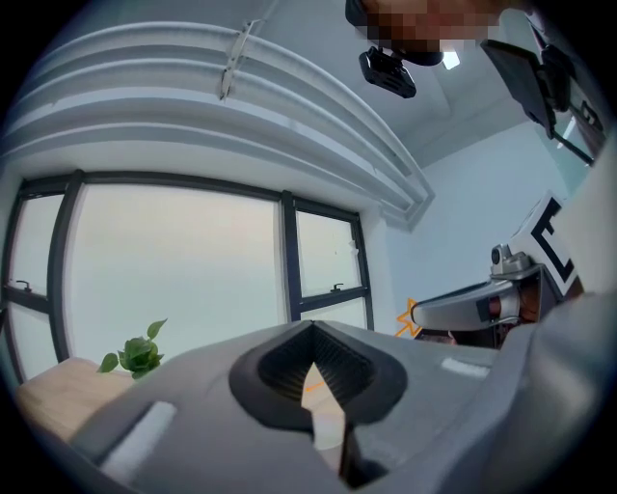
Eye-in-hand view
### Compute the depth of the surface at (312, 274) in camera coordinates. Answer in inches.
44.2 inches

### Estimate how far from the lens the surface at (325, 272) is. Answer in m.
1.193 metres

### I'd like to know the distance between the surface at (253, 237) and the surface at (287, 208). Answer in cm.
33.5 centimetres

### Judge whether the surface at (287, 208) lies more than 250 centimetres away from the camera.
nope

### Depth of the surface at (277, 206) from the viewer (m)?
1.116 metres

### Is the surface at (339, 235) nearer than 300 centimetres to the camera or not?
yep

